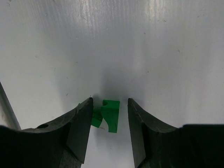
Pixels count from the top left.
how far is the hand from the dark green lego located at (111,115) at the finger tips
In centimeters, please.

1.7 cm, roughly.

